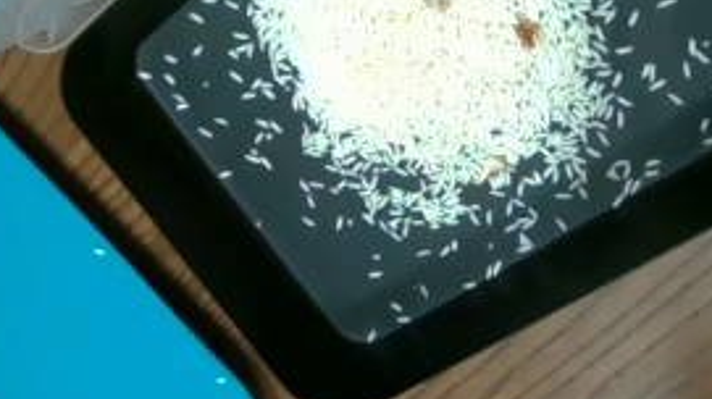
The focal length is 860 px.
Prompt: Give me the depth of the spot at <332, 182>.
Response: 35.9 centimeters

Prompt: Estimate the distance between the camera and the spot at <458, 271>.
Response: 35.9 centimeters

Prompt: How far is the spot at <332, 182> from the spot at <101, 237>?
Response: 11.7 centimeters

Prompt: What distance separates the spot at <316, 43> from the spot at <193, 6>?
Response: 5.5 centimeters

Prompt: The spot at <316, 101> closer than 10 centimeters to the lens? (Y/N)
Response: N

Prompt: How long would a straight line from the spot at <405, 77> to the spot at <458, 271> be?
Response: 8.6 centimeters

